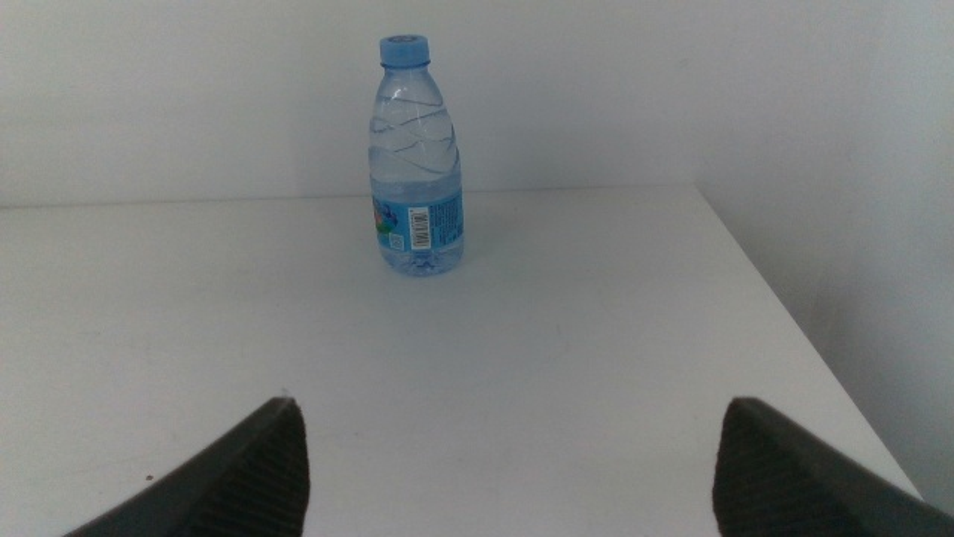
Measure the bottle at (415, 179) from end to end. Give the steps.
Physical span ≈ 16.6 cm
Endpoints: (405, 37), (422, 275)
Span in pixels = √((422 - 405)² + (275 - 37)²) = 239 px
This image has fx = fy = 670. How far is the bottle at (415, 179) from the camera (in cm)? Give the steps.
Distance from the camera = focal length · physical span / span in pixels = 670 · 16.6 / 239 = 46.5 cm
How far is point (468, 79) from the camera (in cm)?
58.7
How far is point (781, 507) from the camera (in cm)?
9.6
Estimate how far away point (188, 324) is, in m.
0.458
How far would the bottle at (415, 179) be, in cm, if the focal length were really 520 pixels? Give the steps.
Distance from the camera = focal length · physical span / span in pixels = 520 · 16.6 / 239 = 36.1 cm
